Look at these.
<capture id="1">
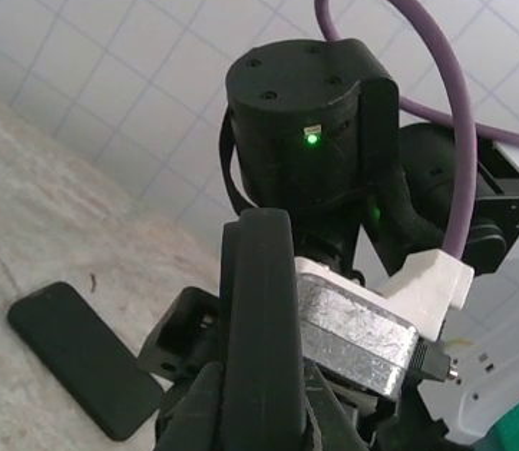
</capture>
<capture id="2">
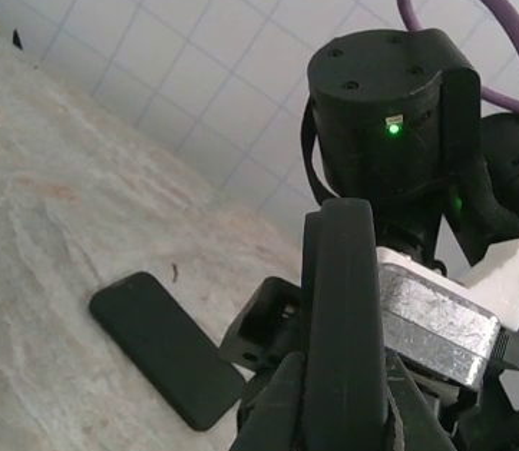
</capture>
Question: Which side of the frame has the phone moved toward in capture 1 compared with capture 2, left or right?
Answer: left

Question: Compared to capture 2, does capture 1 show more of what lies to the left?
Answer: no

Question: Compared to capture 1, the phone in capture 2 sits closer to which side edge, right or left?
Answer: right

